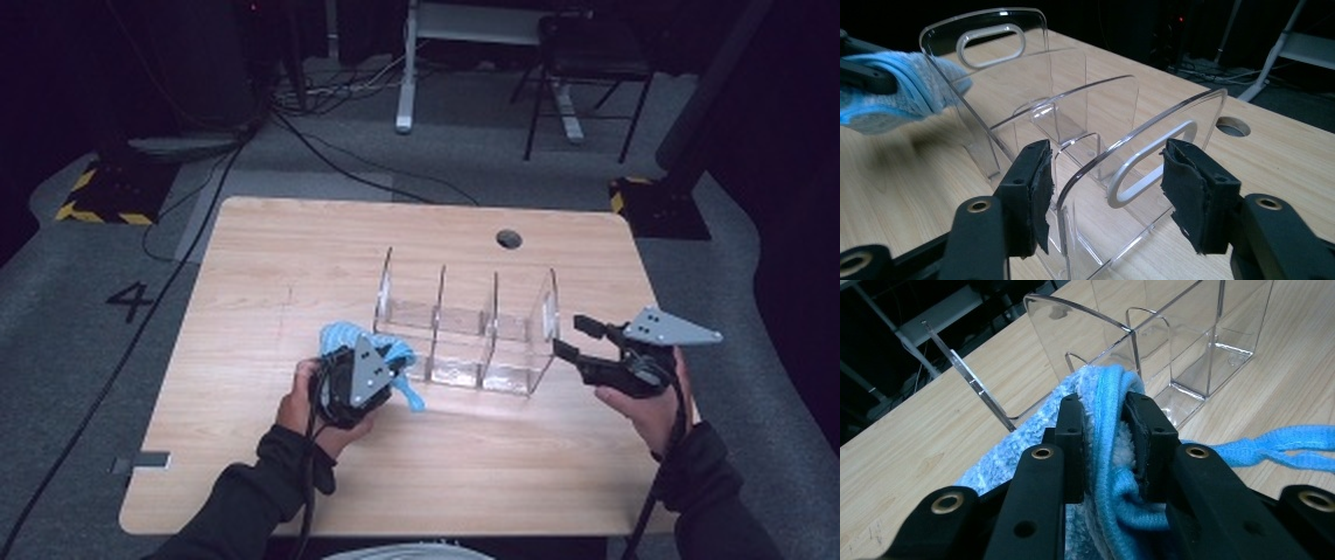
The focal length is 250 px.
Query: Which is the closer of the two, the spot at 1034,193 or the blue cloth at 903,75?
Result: The spot at 1034,193.
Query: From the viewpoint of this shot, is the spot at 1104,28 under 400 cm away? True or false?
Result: True.
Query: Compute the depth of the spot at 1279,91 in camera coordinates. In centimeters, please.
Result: About 171.3 cm.
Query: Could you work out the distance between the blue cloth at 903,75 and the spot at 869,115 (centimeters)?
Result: About 4.6 cm.
